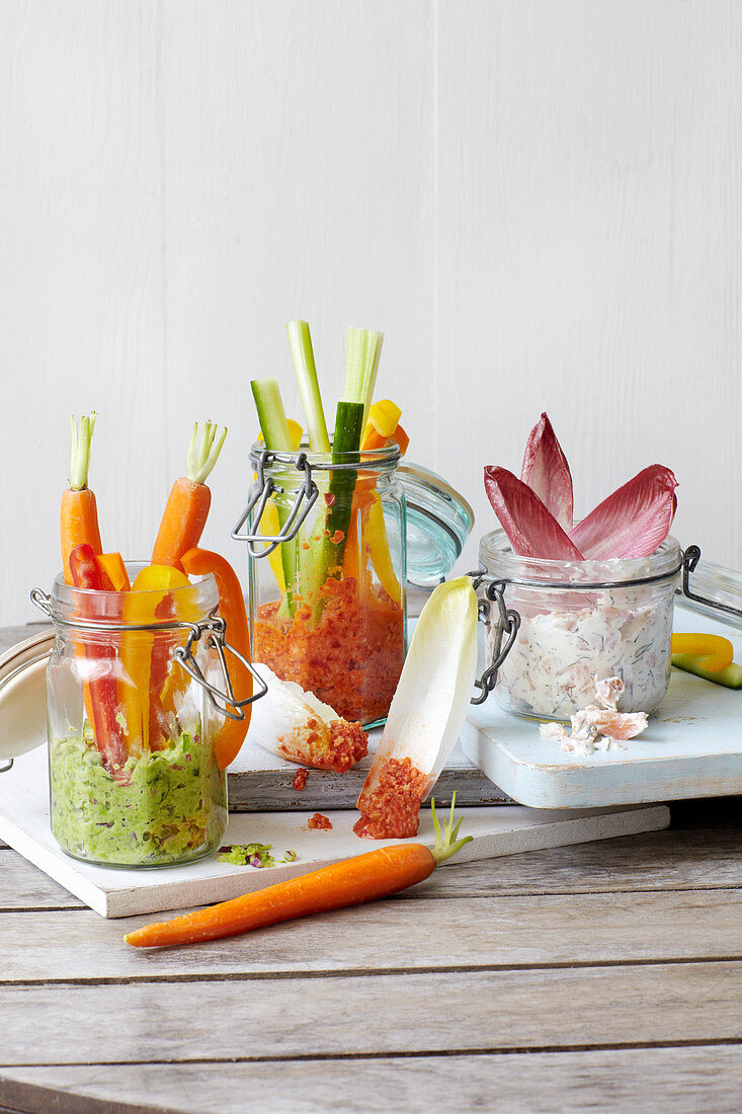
Checking: how far is the metal clamp wire at pixel (180,653) from the whole carrot at pixel (311,891)? Answer in inches. The metal clamp wire at pixel (180,653) and the whole carrot at pixel (311,891) are 5.0 inches apart.
What distance is the jar of red dip at pixel (329,574) from the camera at? Answer in inches. The camera is separated from the jar of red dip at pixel (329,574) by 37.6 inches.
60 inches: is the jar of white dip at pixel (577,628) farther than that from the camera? Reply YES or NO. NO
Determine the distance from the jar of red dip at pixel (329,574) to the jar of white dip at pixel (577,628). Answer in inches. The Euclidean distance from the jar of red dip at pixel (329,574) to the jar of white dip at pixel (577,628) measures 5.2 inches.
